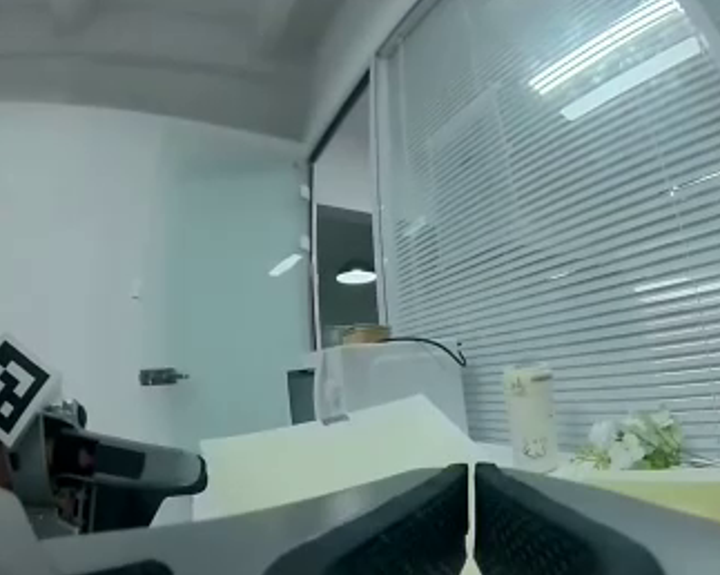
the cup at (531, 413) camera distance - 0.459 metres.
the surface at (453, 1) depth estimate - 0.952 metres.
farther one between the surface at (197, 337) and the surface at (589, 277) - The surface at (197, 337).
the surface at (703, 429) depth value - 0.301 metres.
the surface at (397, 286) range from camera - 1.106 metres.
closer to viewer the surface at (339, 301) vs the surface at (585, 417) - The surface at (585, 417).
